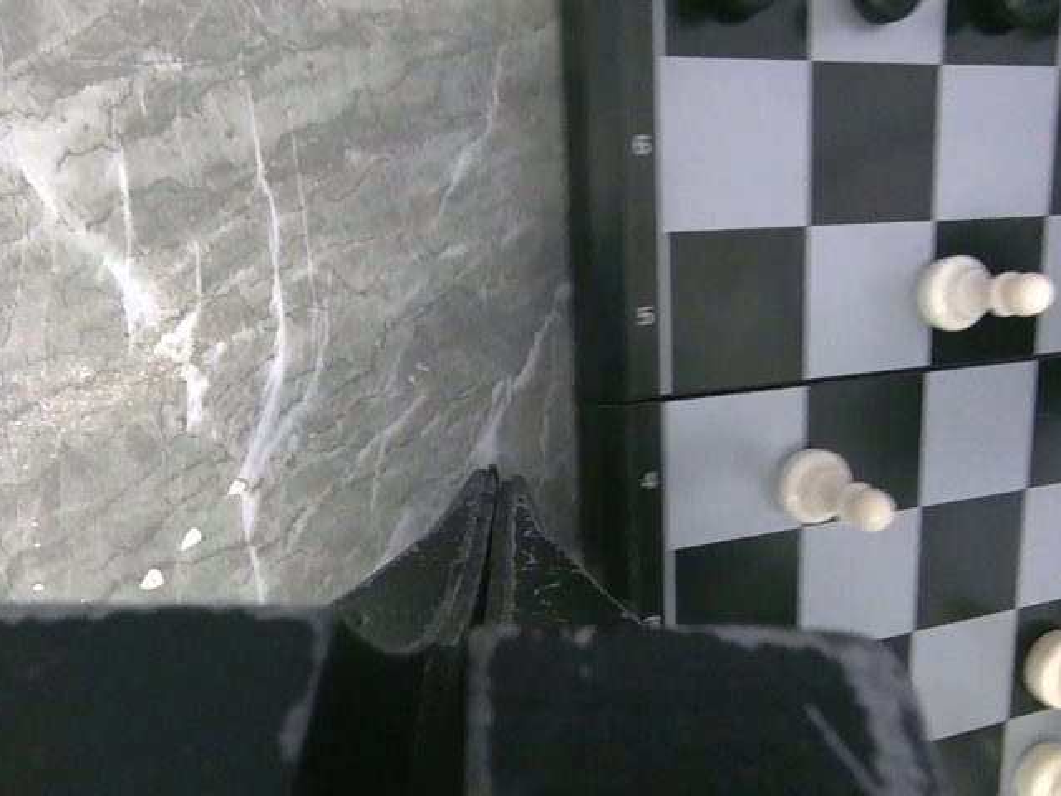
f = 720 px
If the wrist camera were aimed at the small cream pawn at (1046, 758), which way should it pan to aim at the white pawn at (823, 496), right or left?
Answer:
Left
In a vertically flipped version of this photo, is the small cream pawn at (1046, 758) on the right or left?
Answer:
Right
Poking the black-and-white checkered chessboard at (818, 148) so it moves away from the image's vertical centre line: left or right side?
Answer:
Left
